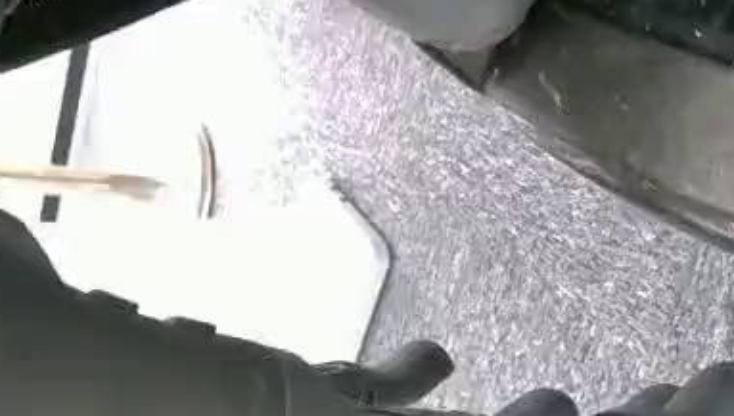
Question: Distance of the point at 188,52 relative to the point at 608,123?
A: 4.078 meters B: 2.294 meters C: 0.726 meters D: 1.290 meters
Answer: D: 1.290 meters

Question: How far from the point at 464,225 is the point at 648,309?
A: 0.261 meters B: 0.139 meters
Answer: A: 0.261 meters

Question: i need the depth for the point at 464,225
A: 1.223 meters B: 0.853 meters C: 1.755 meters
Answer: B: 0.853 meters

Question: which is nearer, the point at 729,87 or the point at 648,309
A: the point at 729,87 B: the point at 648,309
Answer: A: the point at 729,87

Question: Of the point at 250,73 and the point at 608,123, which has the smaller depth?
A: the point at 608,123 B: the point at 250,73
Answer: A: the point at 608,123

